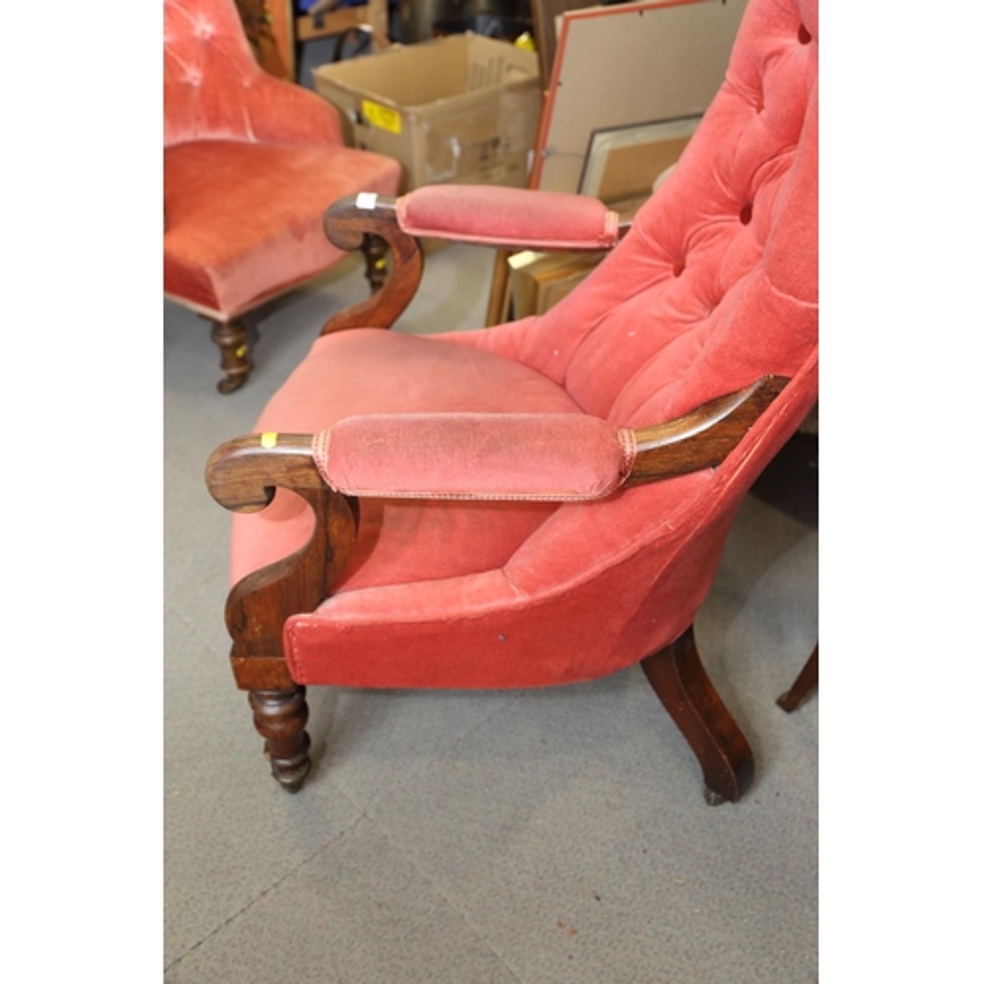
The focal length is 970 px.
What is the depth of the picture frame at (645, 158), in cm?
205.7
